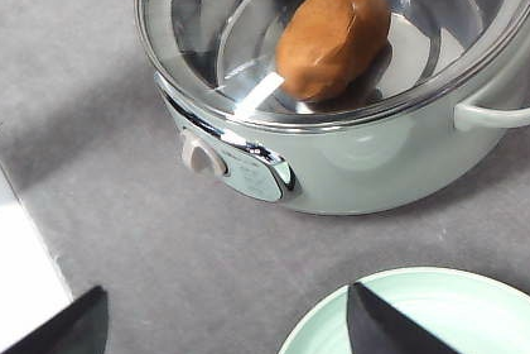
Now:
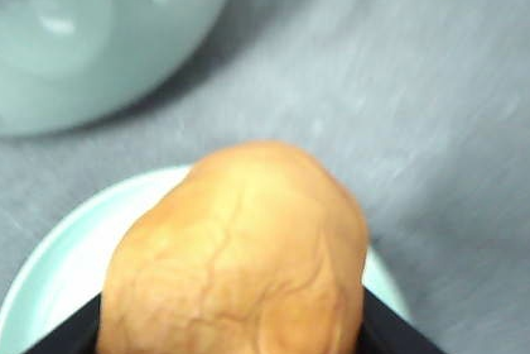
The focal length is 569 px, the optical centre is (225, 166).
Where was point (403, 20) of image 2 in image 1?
out of view
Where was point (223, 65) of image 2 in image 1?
[490, 184]
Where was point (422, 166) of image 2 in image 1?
out of view
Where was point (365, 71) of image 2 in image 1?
out of view
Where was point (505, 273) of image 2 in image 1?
out of view
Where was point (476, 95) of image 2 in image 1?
out of view
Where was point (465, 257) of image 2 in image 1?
out of view
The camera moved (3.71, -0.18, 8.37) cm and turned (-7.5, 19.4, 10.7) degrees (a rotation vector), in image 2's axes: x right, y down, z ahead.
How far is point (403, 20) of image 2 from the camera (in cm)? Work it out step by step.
Match in image 1: out of view, so can't triangulate
Estimated depth ≈ 34.0 cm
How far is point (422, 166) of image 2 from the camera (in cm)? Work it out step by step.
Match in image 1: out of view, so can't triangulate
Estimated depth ≈ 31.4 cm
